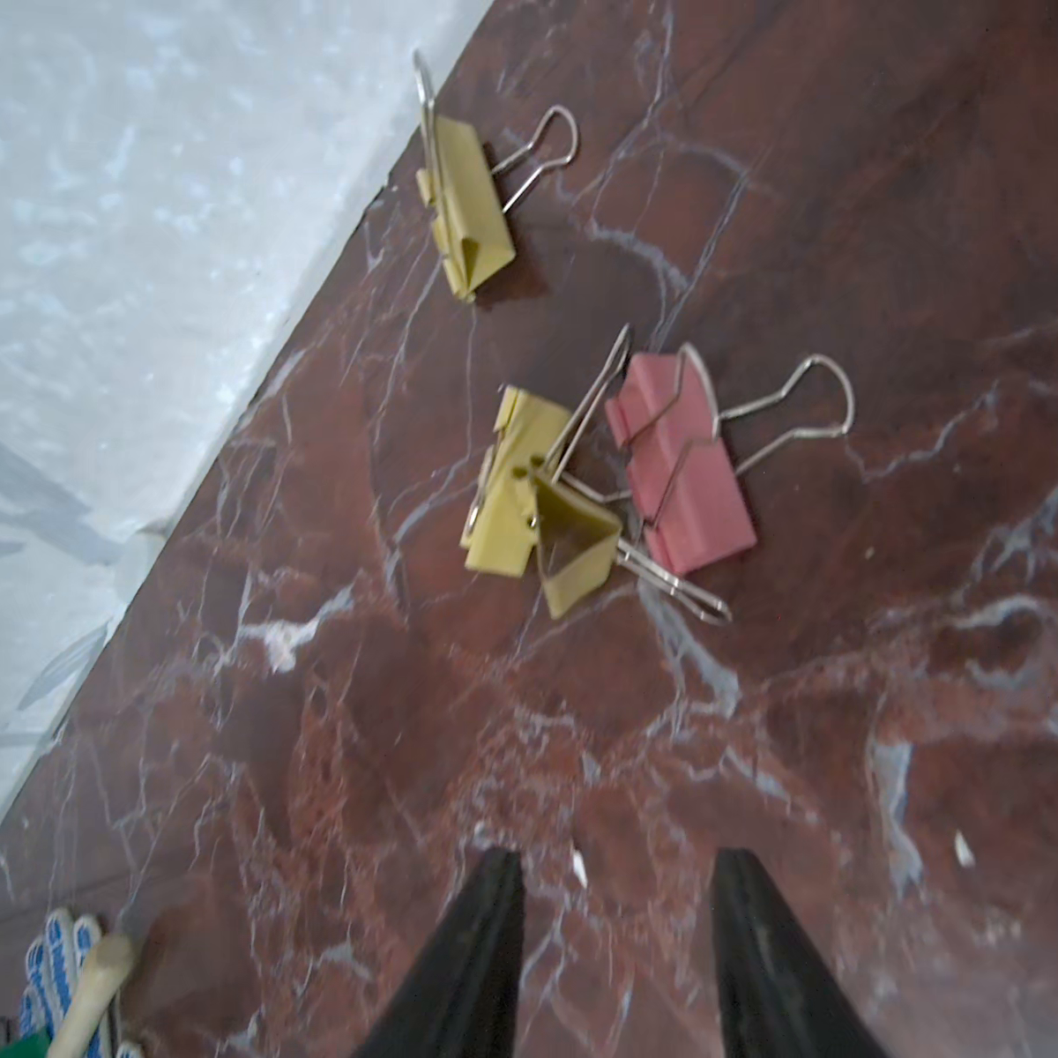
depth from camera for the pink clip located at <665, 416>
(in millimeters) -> 147 mm
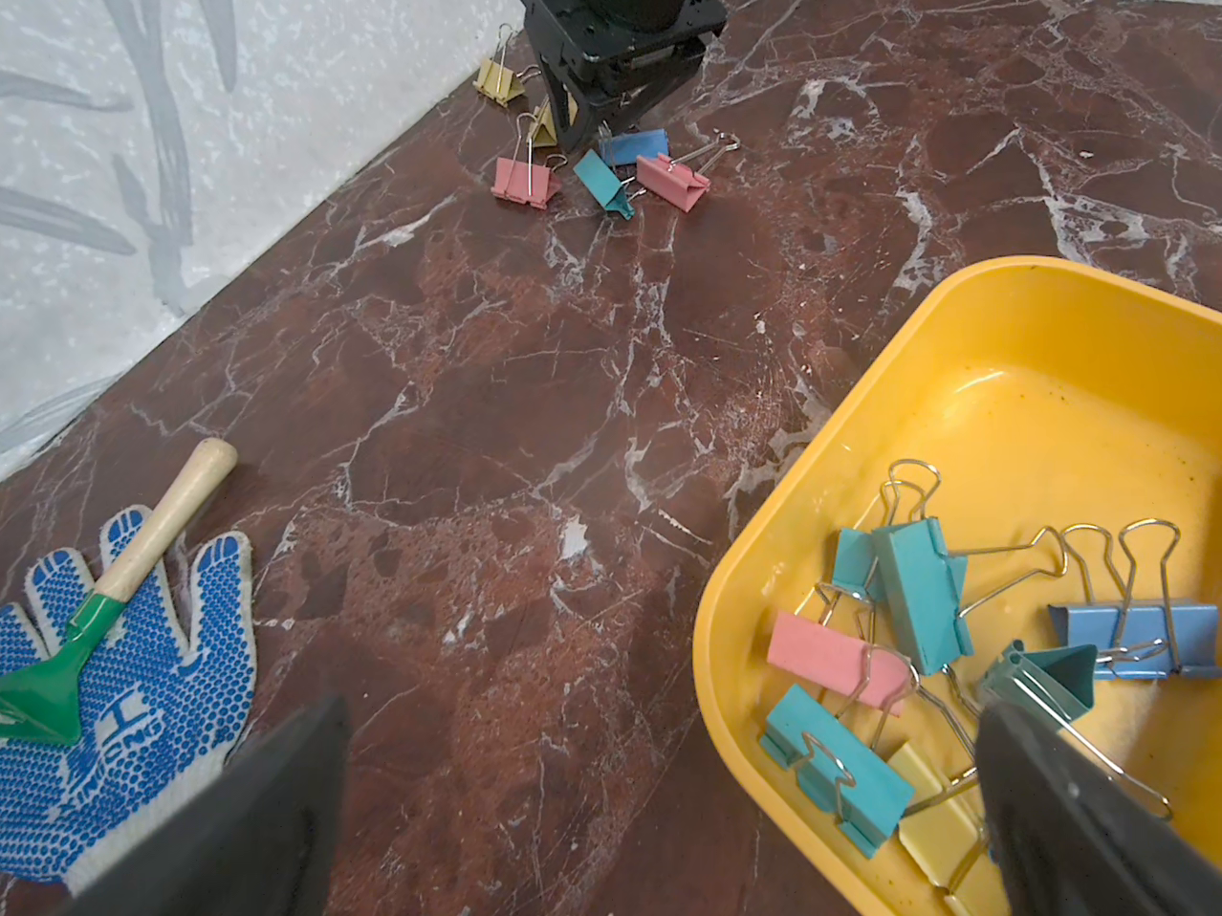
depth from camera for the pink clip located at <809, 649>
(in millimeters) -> 247 mm
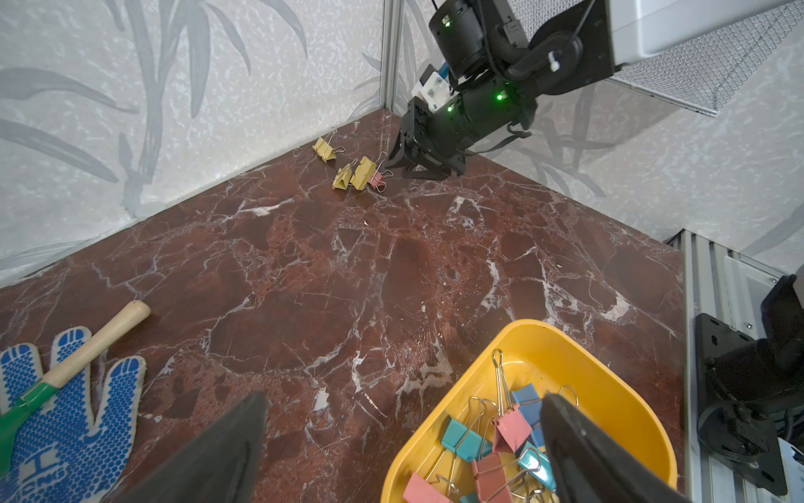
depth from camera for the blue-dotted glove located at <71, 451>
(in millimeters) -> 237 mm
